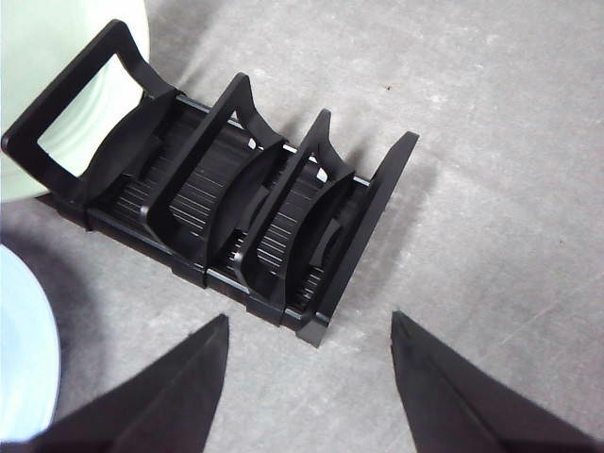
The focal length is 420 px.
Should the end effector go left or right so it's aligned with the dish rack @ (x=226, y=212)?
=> Hmm, left.
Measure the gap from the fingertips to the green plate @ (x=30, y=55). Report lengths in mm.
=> Approximately 322 mm.
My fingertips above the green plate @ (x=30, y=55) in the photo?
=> No.
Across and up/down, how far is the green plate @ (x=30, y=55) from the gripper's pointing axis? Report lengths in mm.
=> You'd move 207 mm left and 76 mm up.
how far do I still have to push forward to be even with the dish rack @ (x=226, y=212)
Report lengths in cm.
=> Something like 14 cm.
